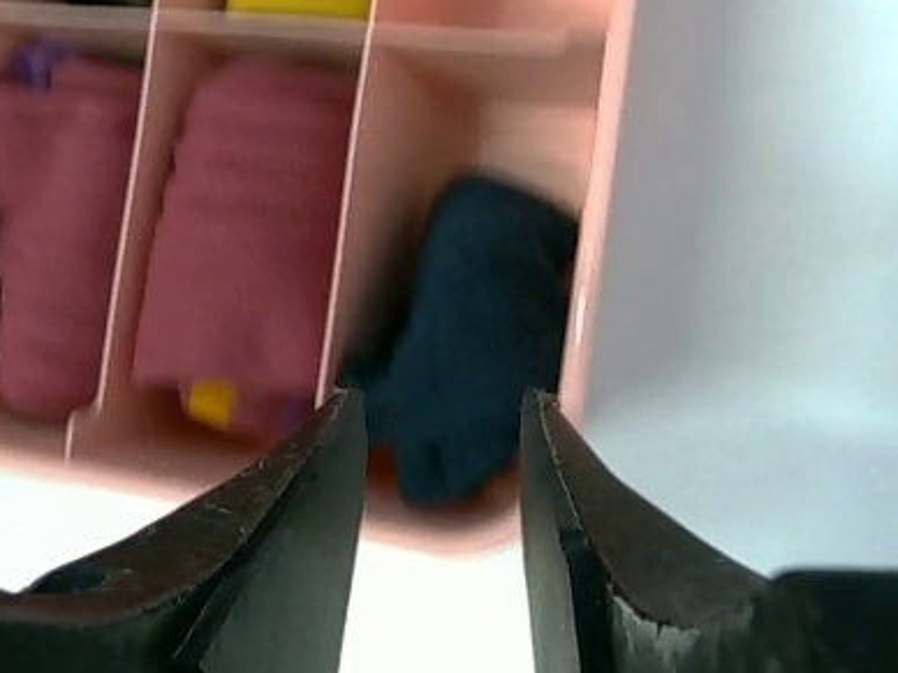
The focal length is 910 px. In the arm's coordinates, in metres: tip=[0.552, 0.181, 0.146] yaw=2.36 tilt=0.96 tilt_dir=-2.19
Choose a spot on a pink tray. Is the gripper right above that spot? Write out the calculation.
Pink tray: at (616, 102)
Spot straight below the gripper: (515, 403)
Gap right in the picture ~ 0.026 m
Gap up in the picture ~ 0.064 m
Picture right, in the arm's axes = (cos(yaw), sin(yaw)) = (cos(2.36), sin(2.36)) = (-0.710, 0.704)
Picture up, in the arm's axes = (-sin(yaw), cos(yaw)) = (-0.704, -0.710)
Move = gap right * picture right + gap up * picture up = 0.026 * (-0.710, 0.704) + 0.064 * (-0.704, -0.710) = (-0.064, -0.027) m
Goal = tip + move = (0.552, 0.181) + (-0.064, -0.027) = (0.488, 0.154) m
Distance to move = sqrt((-0.064)**2 + (-0.027)**2) = 0.069 m
Lined up (within 0.02 m)? 0.069 >= 0.02, so no
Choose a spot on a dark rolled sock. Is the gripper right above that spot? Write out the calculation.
Dark rolled sock: at (489, 311)
Spot straight below the gripper: (515, 403)
Gap right in the picture ~ -0.008 m
Gap up in the picture ~ 0.022 m
Picture right, in the arm's axes = (cos(yaw), sin(yaw)) = (cos(2.36), sin(2.36)) = (-0.710, 0.704)
Picture up, in the arm's axes = (-sin(yaw), cos(yaw)) = (-0.704, -0.710)
Move = gap right * picture right + gap up * picture up = -0.008 * (-0.710, 0.704) + 0.022 * (-0.704, -0.710) = (-0.010, -0.021) m
Goal = tip + move = (0.552, 0.181) + (-0.010, -0.021) = (0.542, 0.160) m
Distance to move = sqrt((-0.010)**2 + (-0.021)**2) = 0.023 m
Lined up (within 0.02 m)? 0.023 >= 0.02, so no
